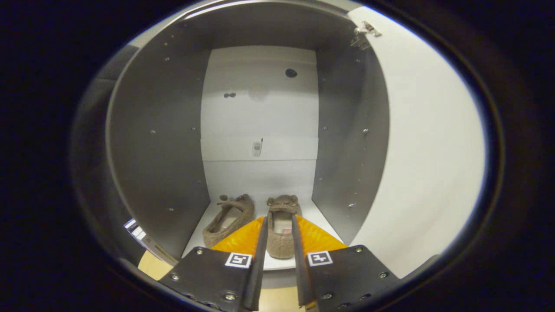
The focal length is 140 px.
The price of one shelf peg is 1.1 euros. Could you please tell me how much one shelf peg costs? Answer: One shelf peg costs 1.1 euros.
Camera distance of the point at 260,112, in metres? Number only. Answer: 0.364
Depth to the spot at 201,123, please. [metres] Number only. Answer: 0.342
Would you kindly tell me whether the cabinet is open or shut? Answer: The cabinet is open.
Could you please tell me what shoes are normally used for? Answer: Wearing on the feet
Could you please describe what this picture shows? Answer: A wide-angle view shows a gripper with orange fingers reaching toward a pair of brown shoes inside an open cabinet with dark side walls and a pale back.
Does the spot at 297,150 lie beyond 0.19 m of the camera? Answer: yes
